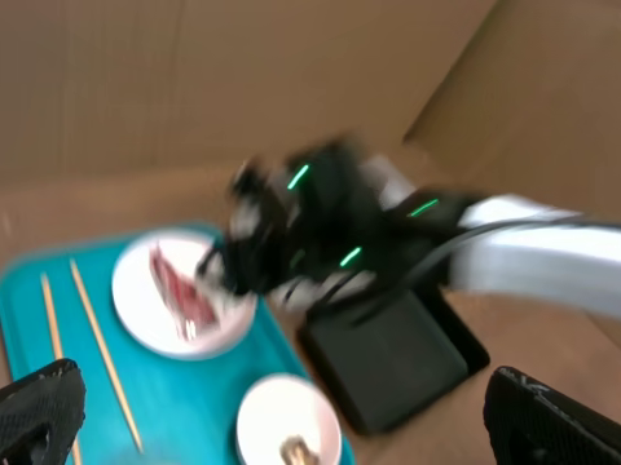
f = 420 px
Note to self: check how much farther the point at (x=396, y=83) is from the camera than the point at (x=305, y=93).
~12.9 centimetres
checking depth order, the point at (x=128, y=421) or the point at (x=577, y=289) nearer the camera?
the point at (x=577, y=289)
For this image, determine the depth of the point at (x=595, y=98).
~82.7 centimetres
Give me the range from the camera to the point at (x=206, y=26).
~56.1 centimetres
